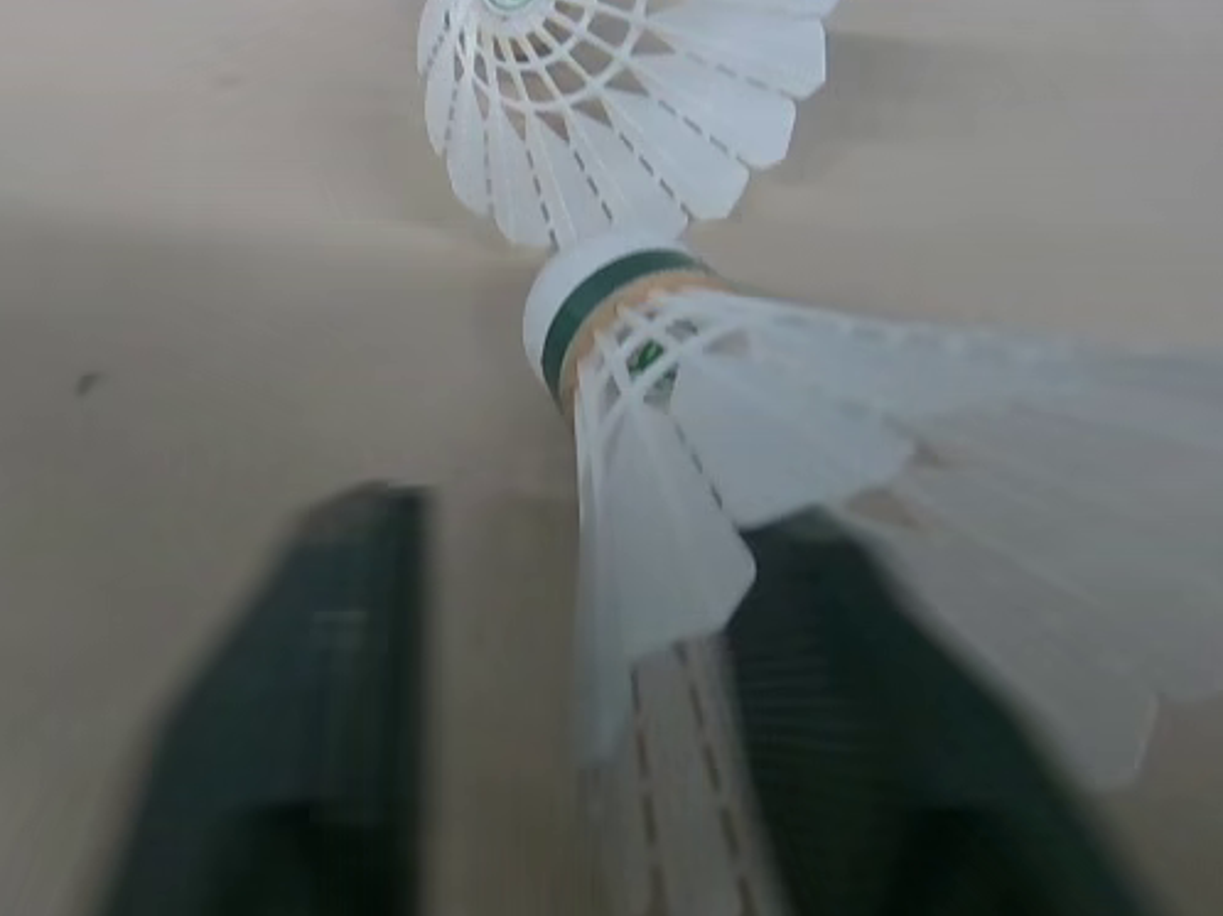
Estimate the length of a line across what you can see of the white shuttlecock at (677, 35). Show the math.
Physical span ≈ 6.1 cm
Opposite edges: (421, 35), (823, 35)
Apparent span = 823 - 421 = 402 px
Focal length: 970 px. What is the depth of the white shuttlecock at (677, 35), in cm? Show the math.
Depth = focal length · physical span / apparent span = 970 · 6.1 / 402 = 14.7 cm
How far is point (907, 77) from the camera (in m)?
0.158
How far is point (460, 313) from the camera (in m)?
0.139
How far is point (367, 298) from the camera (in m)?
0.141
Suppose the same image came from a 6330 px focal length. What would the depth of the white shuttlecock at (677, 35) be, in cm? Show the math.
Depth = focal length · physical span / apparent span = 6330 · 6.1 / 402 = 96.1 cm
